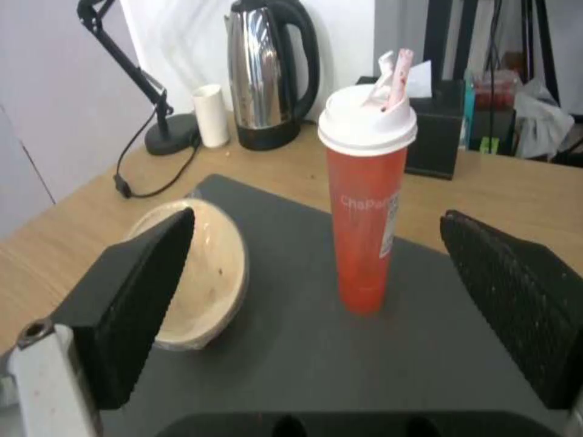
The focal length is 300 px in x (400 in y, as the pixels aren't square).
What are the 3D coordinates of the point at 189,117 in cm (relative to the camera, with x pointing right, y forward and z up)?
(-27.2, 78.6, 19.6)

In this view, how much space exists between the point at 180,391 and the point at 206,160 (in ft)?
1.431

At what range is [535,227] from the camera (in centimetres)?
41.4

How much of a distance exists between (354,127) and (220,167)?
1.478 feet

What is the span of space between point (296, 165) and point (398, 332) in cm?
35.0

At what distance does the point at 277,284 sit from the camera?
406 millimetres

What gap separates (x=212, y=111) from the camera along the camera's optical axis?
2.182 feet

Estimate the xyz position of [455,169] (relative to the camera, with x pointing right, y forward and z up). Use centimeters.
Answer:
(29.9, 53.6, 6.4)

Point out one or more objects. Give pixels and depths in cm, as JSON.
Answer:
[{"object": "cup", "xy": [366, 230], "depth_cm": 29.0}]

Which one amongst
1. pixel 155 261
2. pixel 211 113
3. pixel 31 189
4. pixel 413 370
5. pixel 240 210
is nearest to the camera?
pixel 155 261

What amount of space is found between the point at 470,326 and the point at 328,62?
1.601 ft

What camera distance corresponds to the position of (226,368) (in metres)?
0.334

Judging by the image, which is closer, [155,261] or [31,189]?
[155,261]

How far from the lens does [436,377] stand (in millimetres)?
296

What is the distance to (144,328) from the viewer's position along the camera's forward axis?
3.29 inches

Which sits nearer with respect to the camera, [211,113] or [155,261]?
[155,261]

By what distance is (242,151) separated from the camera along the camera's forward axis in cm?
68.3

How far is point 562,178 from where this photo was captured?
0.478 meters
